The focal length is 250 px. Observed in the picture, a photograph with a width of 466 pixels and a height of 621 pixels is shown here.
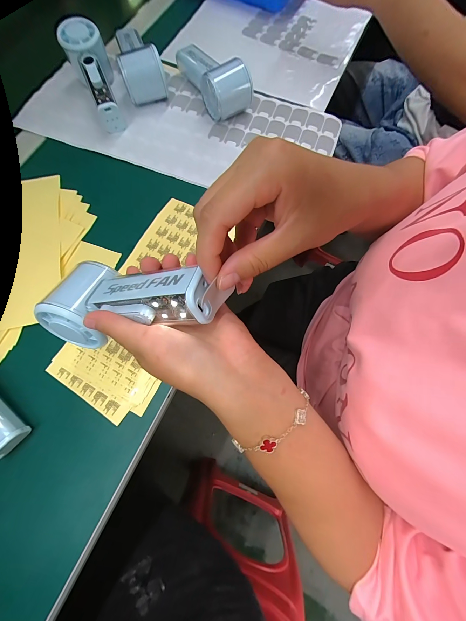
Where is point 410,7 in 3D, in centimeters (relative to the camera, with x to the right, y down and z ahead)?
(20.8, -35.5, 29.4)

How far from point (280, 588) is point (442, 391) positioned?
0.580 m

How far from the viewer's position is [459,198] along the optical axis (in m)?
0.179

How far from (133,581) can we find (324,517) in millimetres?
359

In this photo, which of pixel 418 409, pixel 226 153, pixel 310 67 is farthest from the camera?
pixel 310 67

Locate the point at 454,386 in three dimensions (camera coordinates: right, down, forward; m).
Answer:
(0.135, 0.046, 0.152)

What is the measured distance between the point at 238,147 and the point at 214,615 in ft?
2.145

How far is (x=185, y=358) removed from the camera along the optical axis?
0.150 metres

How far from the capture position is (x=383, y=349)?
18.9 centimetres

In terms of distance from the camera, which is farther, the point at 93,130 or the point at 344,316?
the point at 93,130

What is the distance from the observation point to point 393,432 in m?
0.160

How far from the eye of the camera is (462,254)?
16.6 centimetres

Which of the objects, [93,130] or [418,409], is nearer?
[418,409]

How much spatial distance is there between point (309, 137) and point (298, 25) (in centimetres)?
27.2

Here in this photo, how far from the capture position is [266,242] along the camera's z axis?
15.0 cm

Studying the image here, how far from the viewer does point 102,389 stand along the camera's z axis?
27.4cm

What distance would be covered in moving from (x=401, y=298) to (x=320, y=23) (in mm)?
569

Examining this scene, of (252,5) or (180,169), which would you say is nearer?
(180,169)

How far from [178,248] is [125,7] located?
4.694 ft

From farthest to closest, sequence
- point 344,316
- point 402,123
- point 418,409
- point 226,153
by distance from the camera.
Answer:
1. point 402,123
2. point 226,153
3. point 344,316
4. point 418,409

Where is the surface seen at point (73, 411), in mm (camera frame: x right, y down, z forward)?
(-170, 108, 268)

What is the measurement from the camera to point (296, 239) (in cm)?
14.9

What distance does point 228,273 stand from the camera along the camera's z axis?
0.152 metres
